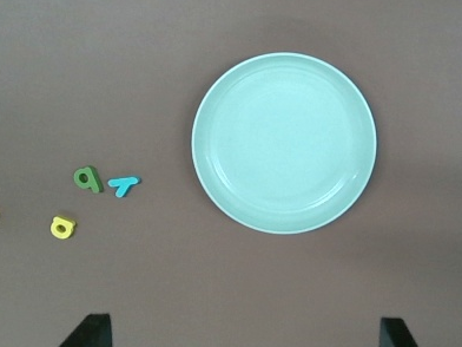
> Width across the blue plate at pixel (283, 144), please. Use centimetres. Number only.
19.6
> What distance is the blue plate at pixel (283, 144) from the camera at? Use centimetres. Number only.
50.9
